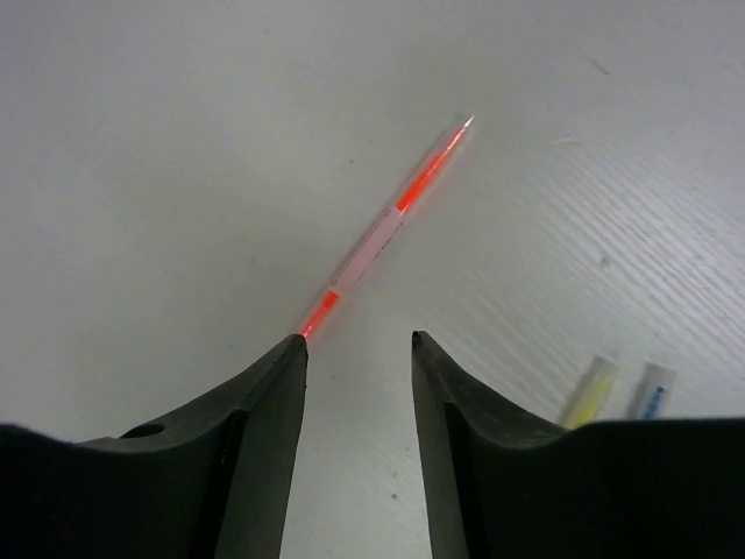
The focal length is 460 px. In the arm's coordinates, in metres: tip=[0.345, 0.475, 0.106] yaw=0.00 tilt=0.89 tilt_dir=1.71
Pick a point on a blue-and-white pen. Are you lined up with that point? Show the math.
Blue-and-white pen: pixel (655, 384)
Where the gripper would land if lowered straight down: (390, 324)
Offset right in the picture ≈ 0.115 m
Offset up in the picture ≈ -0.027 m
Picture right, in the arm's axes = (cos(yaw), sin(yaw)) = (cos(0.00), sin(0.00)) = (1.000, 0.000)
Picture up, in the arm's axes = (-sin(yaw), cos(yaw)) = (0.000, 1.000)
Move = offset right × picture right + offset up × picture up = 0.115 × (1.000, 0.000) + (-0.027) × (0.000, 1.000) = (0.115, -0.027) m
Goal = tip + move = (0.345, 0.475) + (0.115, -0.027) = (0.460, 0.448) m
Length of the move = √(0.115² + (-0.027)²) = 0.118 m
Lined up (within 0.02 m)? 0.118 ≥ 0.02, so no
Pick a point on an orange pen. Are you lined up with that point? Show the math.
Orange pen: pixel (381, 232)
Where the gripper would land if lowered straight down: (390, 324)
Offset right in the picture ≈ -0.004 m
Offset up in the picture ≈ 0.042 m
Picture right, in the arm's axes = (cos(yaw), sin(yaw)) = (cos(0.00), sin(0.00)) = (1.000, 0.000)
Picture up, in the arm's axes = (-sin(yaw), cos(yaw)) = (0.000, 1.000)
Move = offset right × picture right + offset up × picture up = -0.004 × (1.000, 0.000) + 0.042 × (0.000, 1.000) = (-0.004, 0.042) m
Goal = tip + move = (0.345, 0.475) + (-0.004, 0.042) = (0.341, 0.517) m
Length of the move = √((-0.004)² + 0.042²) = 0.042 m
Lined up (within 0.02 m)? 0.042 ≥ 0.02, so no
